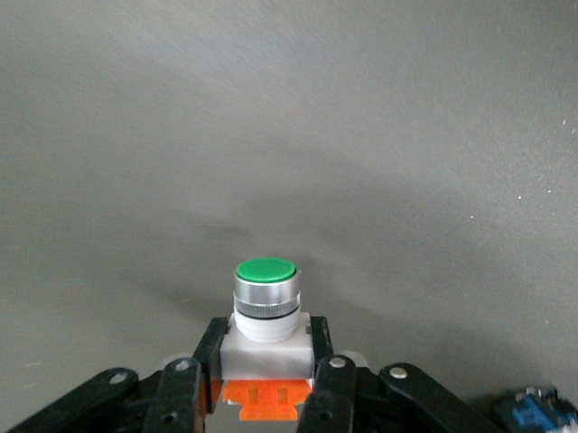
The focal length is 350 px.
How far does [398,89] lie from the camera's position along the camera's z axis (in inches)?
6.40

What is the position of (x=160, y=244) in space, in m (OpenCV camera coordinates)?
(-0.072, 0.013, 0.193)

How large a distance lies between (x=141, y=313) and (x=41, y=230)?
7.3cm

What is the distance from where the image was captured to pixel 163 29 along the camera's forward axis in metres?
0.161

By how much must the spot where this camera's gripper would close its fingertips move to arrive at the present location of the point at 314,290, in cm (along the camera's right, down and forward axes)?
(2.3, -2.4, 3.0)

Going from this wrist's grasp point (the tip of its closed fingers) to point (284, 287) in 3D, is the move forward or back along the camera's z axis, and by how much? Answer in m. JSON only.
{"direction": "back", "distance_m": 0.028}

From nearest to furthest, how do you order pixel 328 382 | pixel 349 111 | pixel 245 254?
pixel 328 382 < pixel 349 111 < pixel 245 254

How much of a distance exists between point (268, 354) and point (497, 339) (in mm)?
139

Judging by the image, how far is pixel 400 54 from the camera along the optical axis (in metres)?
0.158

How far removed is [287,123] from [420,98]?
2.50 inches

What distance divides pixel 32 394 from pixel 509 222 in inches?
12.18

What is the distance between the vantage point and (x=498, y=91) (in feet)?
0.525

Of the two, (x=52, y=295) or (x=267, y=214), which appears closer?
(x=267, y=214)

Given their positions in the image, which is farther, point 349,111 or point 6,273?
point 6,273

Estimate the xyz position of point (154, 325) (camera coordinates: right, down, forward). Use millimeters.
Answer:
(-82, 63, 208)

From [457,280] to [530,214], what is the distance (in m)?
0.049

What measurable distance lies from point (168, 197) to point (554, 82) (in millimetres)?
193

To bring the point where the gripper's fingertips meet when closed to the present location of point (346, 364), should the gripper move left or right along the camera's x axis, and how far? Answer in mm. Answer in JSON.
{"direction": "right", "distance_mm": 29}

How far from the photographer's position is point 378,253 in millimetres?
186

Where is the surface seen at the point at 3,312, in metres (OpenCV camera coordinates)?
(-0.176, 0.056, 0.212)

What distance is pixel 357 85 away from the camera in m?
0.163

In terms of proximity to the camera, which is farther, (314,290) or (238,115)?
(314,290)

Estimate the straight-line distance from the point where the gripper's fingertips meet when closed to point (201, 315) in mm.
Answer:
58

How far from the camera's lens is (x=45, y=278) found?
0.203 m

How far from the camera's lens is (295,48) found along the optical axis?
0.526 ft

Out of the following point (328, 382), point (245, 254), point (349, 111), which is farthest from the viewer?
point (245, 254)

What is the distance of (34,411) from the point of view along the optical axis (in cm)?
23.4
